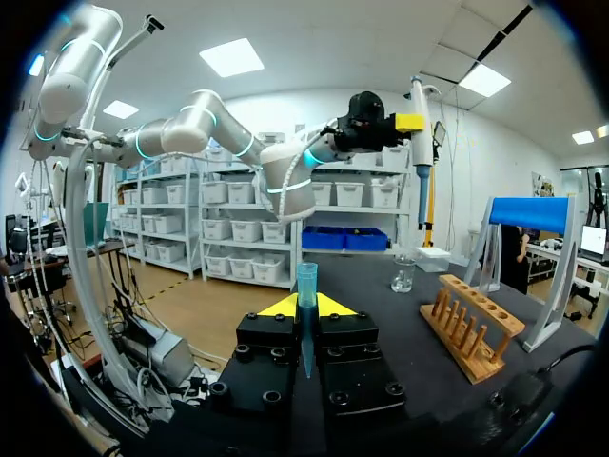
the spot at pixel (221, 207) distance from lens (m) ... 2.08
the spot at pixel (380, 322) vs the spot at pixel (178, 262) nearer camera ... spot at pixel (380, 322)
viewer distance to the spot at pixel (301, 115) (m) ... 2.42
